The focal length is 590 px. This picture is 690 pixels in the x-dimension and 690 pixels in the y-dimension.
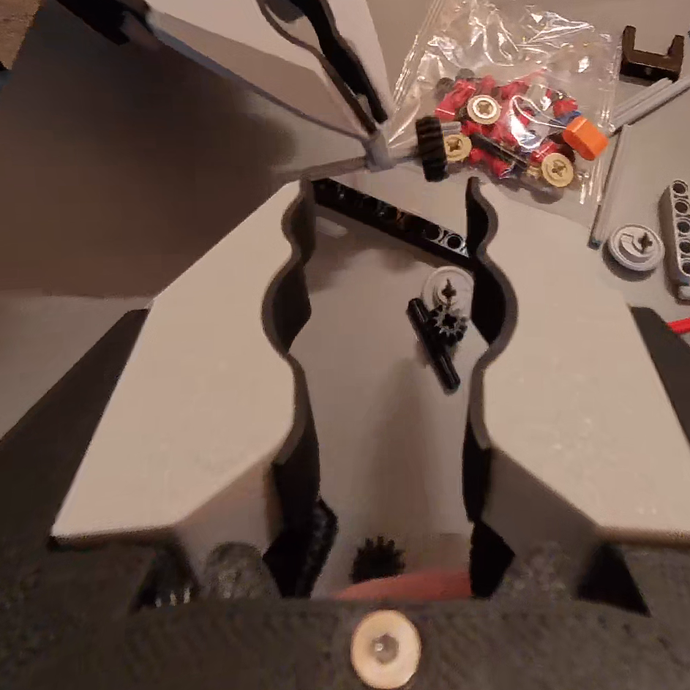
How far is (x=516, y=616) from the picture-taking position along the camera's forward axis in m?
0.056

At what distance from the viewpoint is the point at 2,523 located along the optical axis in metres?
0.070

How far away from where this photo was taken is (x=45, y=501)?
7.2 cm

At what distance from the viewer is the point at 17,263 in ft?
0.692

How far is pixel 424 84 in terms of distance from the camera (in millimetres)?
222

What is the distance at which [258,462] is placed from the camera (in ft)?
0.240

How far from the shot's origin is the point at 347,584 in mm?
172

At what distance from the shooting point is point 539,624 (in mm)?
55

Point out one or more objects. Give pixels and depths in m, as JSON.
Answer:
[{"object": "black beam", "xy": [394, 220], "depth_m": 0.198}]
